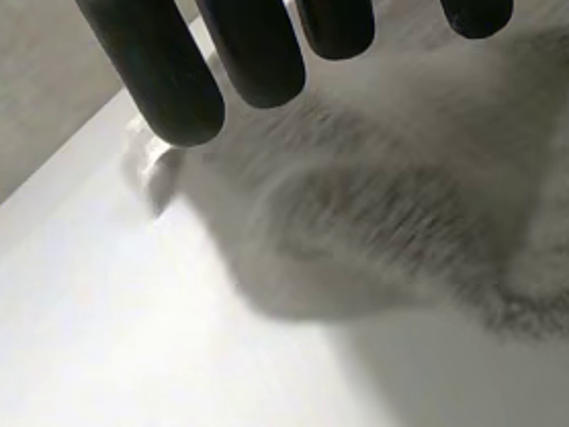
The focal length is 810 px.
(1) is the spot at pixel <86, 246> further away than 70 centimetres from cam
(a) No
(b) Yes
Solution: a
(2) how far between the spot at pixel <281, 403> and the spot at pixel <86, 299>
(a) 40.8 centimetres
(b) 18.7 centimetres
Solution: b
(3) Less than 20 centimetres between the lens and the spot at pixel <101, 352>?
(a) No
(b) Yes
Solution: a
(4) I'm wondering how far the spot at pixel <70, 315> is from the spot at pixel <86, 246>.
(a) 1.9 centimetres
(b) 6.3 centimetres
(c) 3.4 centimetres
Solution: b
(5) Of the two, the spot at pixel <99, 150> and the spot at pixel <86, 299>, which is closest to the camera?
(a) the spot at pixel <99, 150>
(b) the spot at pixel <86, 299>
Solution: b
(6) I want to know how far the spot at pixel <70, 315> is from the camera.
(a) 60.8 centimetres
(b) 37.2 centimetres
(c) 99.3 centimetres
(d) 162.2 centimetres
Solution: b
